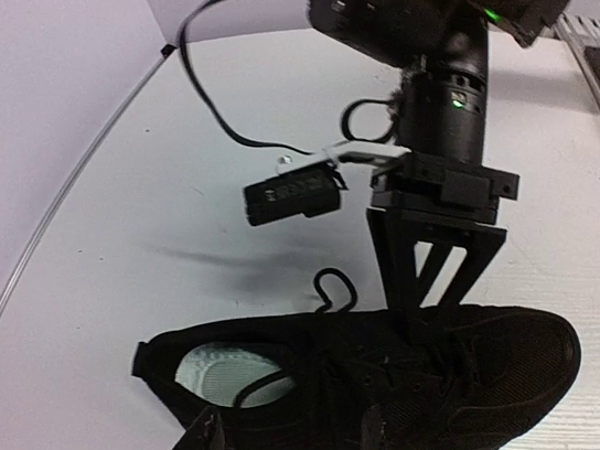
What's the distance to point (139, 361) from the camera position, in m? 0.181
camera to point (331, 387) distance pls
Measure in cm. 16.9
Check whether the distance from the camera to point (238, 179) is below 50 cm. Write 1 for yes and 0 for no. 1
